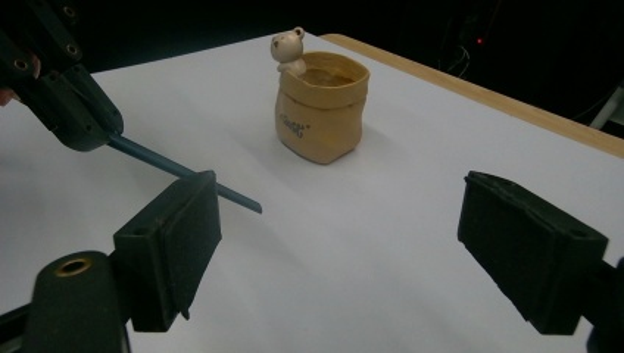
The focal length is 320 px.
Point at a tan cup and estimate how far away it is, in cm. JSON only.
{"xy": [321, 97], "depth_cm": 25.0}
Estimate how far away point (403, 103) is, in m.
0.388
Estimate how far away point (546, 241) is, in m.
0.069
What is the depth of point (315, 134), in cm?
27.2
